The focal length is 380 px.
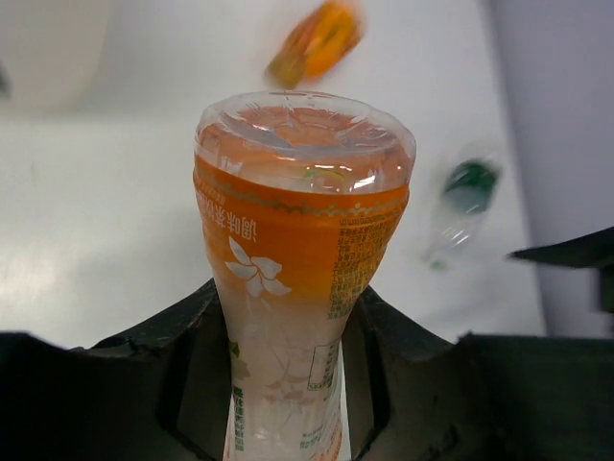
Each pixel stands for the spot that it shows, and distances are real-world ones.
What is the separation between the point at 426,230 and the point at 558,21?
0.444 m

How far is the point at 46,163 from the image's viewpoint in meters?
0.333

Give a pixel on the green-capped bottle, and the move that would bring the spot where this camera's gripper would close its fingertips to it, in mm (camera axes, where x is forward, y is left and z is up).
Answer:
(467, 192), offset (405, -244, 78)

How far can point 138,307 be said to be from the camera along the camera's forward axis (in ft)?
1.177

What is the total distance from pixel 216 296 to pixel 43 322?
297mm

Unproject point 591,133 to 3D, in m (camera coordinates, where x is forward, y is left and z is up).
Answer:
(0.622, -0.475, 0.169)

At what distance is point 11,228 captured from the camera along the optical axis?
1.036ft

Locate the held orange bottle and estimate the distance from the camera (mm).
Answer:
(302,230), 85 mm

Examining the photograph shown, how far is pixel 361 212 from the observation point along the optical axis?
0.086m

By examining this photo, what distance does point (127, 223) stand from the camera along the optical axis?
1.185 feet

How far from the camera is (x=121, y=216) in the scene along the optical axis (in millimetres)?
359

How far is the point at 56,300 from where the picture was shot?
326mm

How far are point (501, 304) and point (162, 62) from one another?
62.0cm

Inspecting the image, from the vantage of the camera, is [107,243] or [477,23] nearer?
[107,243]

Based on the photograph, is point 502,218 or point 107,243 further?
point 502,218

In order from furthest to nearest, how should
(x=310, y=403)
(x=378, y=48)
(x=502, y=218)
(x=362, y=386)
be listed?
(x=502, y=218), (x=378, y=48), (x=310, y=403), (x=362, y=386)

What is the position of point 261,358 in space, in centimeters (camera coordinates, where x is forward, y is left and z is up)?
(10.6, 1.3, -3.5)

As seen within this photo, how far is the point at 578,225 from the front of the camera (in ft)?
2.160

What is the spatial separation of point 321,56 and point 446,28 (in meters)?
0.349
